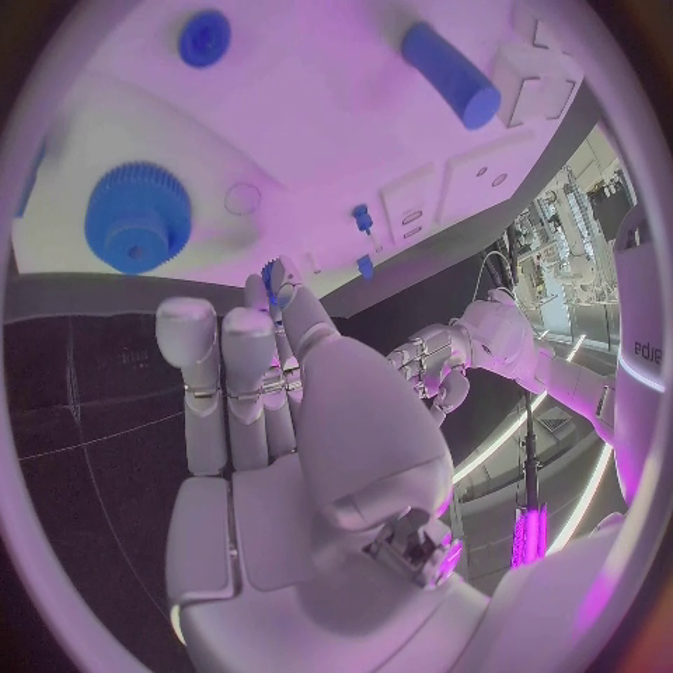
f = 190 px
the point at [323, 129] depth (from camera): 78 mm.
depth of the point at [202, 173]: 72 mm.
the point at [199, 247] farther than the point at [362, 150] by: 23 mm.
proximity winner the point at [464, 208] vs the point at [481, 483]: The point at [464, 208].
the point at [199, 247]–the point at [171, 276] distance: 44 mm.
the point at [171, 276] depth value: 132 mm.
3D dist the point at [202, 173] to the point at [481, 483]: 3885 mm.
